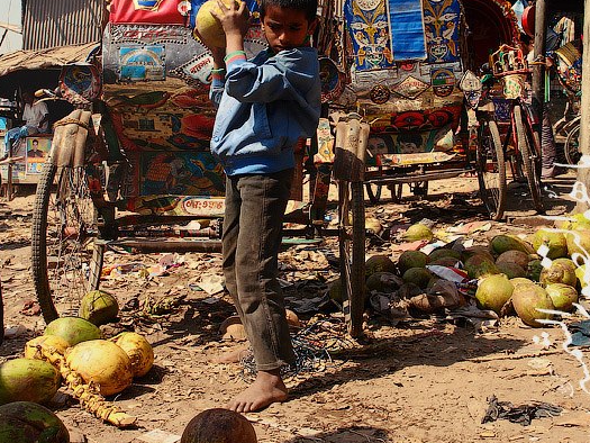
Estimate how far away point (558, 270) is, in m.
4.594
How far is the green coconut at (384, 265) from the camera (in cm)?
506.2
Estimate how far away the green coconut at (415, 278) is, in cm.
482.8
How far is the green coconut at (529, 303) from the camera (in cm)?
415.2
